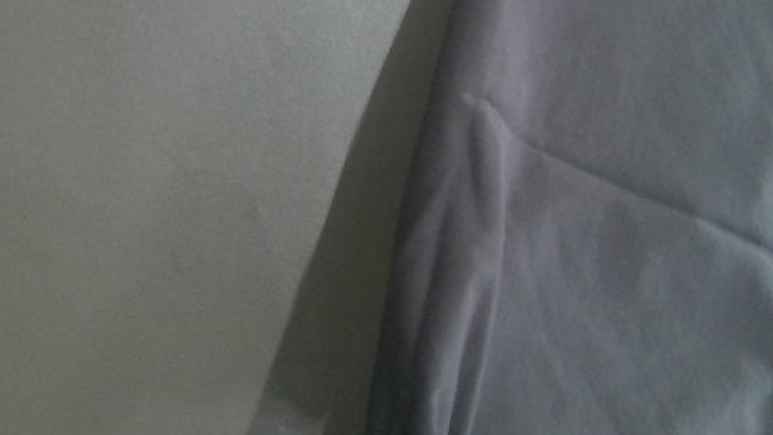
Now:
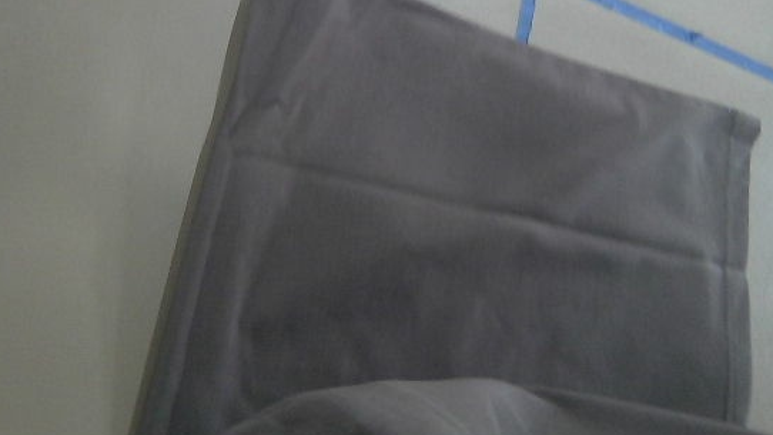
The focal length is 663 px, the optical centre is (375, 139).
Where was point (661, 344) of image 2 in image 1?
out of view
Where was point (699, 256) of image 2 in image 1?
out of view
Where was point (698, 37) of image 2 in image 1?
out of view
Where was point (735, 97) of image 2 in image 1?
out of view
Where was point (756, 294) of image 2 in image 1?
out of view
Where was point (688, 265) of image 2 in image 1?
out of view
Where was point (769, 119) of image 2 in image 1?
out of view
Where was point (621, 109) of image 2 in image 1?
out of view
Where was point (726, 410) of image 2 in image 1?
out of view
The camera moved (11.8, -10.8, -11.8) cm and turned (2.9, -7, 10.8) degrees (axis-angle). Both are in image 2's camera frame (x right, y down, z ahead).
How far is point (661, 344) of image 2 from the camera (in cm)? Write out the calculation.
In image 1: out of view, so can't triangulate
Depth ≈ 39.8 cm
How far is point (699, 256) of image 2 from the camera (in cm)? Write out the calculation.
In image 1: out of view, so can't triangulate
Depth ≈ 42.0 cm
